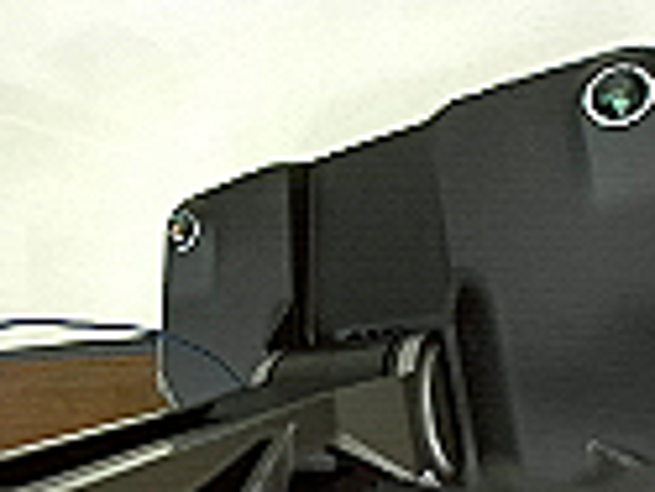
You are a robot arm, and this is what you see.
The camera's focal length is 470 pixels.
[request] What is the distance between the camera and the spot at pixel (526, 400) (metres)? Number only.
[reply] 0.386
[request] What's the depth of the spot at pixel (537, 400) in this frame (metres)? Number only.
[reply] 0.383
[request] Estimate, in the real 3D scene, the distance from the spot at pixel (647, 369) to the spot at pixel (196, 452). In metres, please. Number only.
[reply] 0.339
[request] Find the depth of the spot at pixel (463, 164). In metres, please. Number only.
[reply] 0.459
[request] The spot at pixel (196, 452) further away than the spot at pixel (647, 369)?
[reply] no
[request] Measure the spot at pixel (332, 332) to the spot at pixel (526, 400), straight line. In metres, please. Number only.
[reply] 0.225
